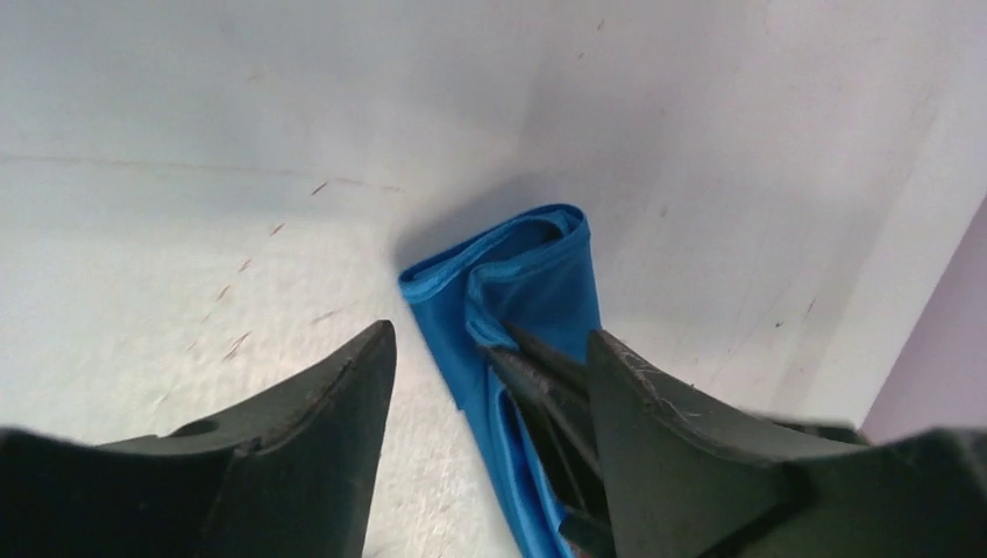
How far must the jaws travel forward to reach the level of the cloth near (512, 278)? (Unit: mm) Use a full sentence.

Measured along the approach axis, the fingertips are short of the cloth by 46 mm.

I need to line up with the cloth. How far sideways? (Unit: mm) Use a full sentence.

To be in line with the cloth, the fingertips should slide 8 mm right.

